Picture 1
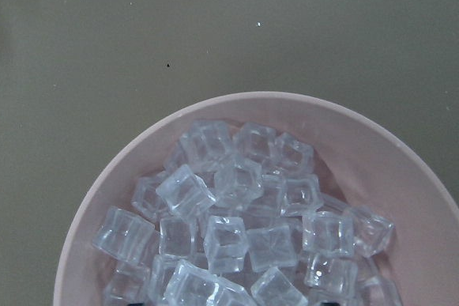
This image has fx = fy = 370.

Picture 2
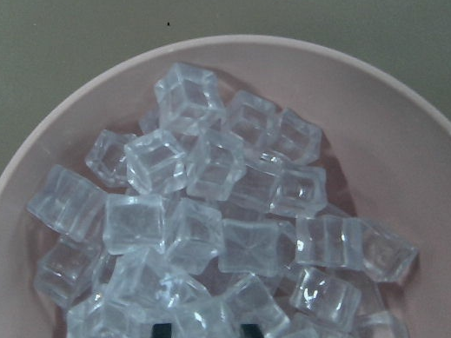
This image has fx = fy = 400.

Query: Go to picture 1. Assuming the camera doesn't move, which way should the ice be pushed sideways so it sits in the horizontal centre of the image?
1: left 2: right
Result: 1
